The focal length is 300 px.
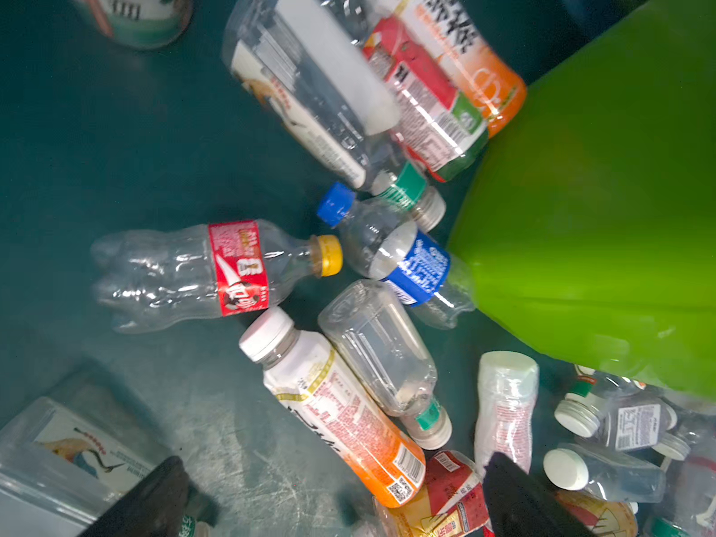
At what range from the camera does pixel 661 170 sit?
18.4 cm

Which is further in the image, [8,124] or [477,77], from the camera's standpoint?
[477,77]

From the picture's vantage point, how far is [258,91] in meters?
0.21

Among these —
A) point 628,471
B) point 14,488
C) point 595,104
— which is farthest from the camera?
point 628,471

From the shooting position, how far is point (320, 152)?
23.3 cm

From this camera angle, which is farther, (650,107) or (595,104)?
(595,104)

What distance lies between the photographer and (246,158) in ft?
0.81

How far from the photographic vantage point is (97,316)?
0.651 ft

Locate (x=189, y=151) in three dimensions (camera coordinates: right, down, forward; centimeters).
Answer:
(-13.0, -8.3, 22.8)

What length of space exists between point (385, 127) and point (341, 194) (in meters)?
0.06

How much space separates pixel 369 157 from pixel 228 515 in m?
0.29

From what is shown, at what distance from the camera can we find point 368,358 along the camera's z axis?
223mm

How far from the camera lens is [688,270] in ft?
0.53

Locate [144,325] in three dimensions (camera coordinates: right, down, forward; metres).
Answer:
(-0.132, 0.033, 0.173)

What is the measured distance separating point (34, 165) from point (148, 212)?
2.75 inches

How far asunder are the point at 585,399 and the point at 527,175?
0.27 meters

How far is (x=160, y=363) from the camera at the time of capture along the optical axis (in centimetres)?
21.4
